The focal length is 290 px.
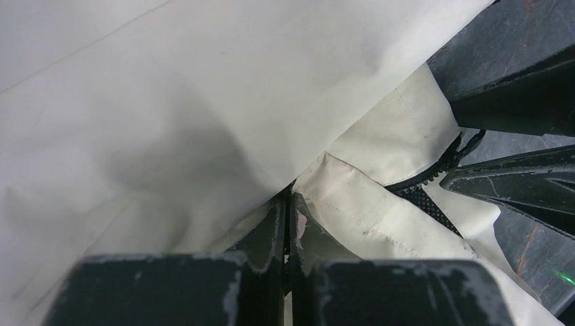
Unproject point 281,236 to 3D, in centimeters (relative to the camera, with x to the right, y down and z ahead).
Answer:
(-0.3, 2.2, 9.0)

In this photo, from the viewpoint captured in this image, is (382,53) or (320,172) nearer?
(382,53)

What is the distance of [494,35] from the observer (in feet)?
0.58

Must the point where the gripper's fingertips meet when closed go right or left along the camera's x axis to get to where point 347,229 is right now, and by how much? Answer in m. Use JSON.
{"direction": "right", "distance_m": 0.032}

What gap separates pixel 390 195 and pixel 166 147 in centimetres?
11.5

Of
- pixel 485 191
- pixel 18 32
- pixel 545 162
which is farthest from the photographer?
pixel 485 191

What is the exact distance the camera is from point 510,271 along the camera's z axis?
21.7 centimetres

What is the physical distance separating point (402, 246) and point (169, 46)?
15.1 centimetres

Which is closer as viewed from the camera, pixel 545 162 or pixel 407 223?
pixel 545 162

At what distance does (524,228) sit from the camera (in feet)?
0.76

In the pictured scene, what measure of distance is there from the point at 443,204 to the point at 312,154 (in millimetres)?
97

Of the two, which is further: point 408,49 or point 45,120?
point 408,49

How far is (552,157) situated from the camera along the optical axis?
11.1cm

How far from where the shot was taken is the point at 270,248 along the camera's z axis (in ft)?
0.26

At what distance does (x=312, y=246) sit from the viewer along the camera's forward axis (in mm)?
82

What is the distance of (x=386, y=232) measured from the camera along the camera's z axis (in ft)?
0.54

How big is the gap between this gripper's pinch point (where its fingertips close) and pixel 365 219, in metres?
0.04

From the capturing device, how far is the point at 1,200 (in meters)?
0.09

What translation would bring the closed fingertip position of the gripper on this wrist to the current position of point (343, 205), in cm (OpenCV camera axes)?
(2.9, 0.3, 0.7)

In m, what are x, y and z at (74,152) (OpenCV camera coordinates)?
(-0.073, -0.004, 0.097)

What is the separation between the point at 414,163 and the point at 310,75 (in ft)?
0.28

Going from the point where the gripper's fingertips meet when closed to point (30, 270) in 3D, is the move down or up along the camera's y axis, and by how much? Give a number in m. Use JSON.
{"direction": "down", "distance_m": 0.017}

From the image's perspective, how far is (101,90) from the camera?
0.10m

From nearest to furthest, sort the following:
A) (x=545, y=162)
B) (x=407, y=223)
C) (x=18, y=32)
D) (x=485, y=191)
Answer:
(x=18, y=32), (x=545, y=162), (x=485, y=191), (x=407, y=223)

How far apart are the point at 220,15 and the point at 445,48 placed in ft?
0.43

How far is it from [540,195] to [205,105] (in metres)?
0.14

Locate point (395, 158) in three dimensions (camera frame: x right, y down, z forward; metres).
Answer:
(0.056, -0.003, 0.157)
